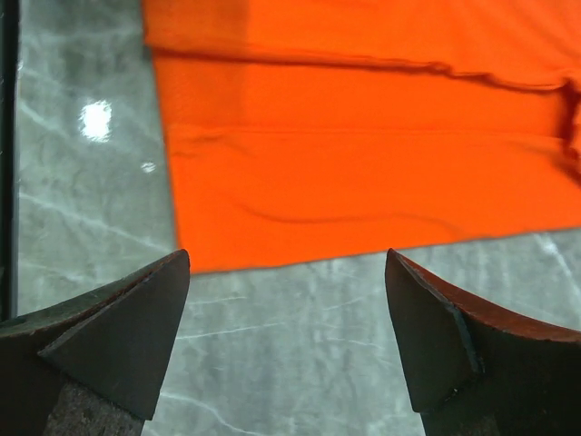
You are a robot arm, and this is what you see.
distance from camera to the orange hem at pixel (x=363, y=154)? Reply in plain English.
About 27.5 cm from the camera.
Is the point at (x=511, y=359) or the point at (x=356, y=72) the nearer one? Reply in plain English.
It looks like the point at (x=511, y=359) is nearer.
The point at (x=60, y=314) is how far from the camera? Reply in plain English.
It's about 8.2 cm away.
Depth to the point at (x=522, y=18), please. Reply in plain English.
Close to 31.6 cm.
